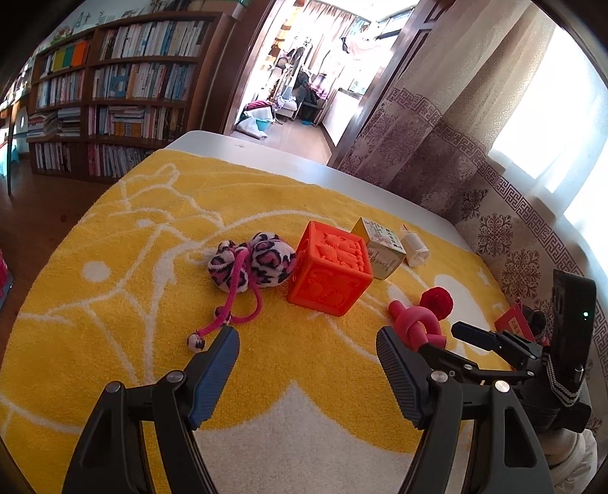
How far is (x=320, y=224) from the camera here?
0.195 m

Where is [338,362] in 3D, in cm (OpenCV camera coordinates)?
(2.3, 7.2, 16.6)

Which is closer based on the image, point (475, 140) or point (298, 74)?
point (475, 140)

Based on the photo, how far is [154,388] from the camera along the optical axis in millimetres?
62

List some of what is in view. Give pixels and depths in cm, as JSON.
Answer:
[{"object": "spotted fuzzy toy", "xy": [253, 262], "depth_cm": 16.2}]

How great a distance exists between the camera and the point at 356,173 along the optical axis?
56.6 centimetres

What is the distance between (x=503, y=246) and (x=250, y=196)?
25.04 inches

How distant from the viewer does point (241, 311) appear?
0.164 m

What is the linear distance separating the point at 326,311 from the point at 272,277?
5.9 centimetres

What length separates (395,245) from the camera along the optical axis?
239 mm

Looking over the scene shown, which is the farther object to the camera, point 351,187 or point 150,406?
point 351,187

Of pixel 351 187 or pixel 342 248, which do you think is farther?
pixel 351 187

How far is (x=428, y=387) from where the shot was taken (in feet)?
0.226

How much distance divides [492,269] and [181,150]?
0.758 meters

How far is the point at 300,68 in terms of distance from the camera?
2.636 meters

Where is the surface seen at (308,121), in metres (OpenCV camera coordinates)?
(0.026, -2.674, 3.662)

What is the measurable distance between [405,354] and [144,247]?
201mm

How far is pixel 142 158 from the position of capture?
3.289ft
